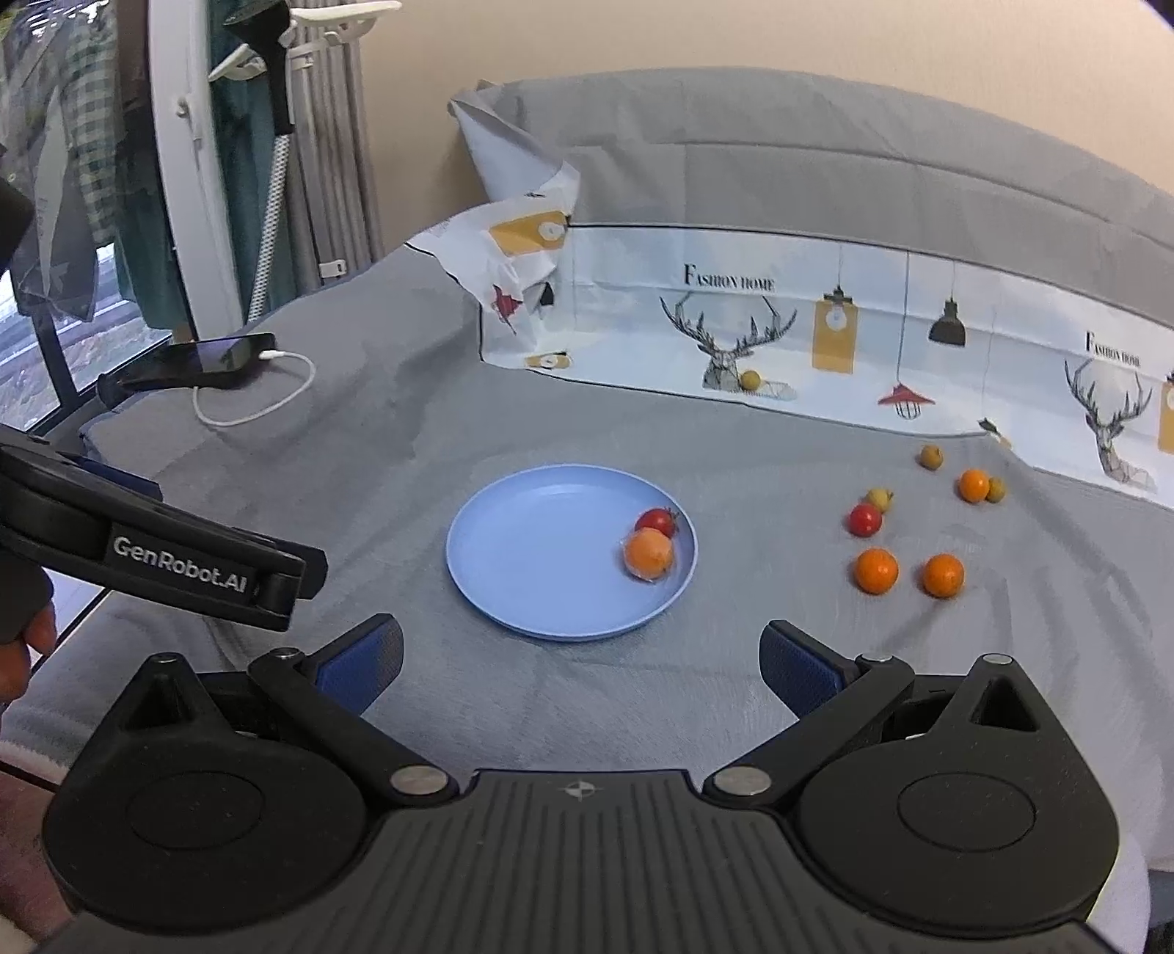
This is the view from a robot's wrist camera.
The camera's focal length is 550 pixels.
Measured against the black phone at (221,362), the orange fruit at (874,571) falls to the right in the image.
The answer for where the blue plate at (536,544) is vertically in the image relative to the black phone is down.
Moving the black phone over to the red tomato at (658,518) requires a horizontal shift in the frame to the right.
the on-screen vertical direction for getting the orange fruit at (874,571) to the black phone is up
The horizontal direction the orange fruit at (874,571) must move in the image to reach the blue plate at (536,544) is left.
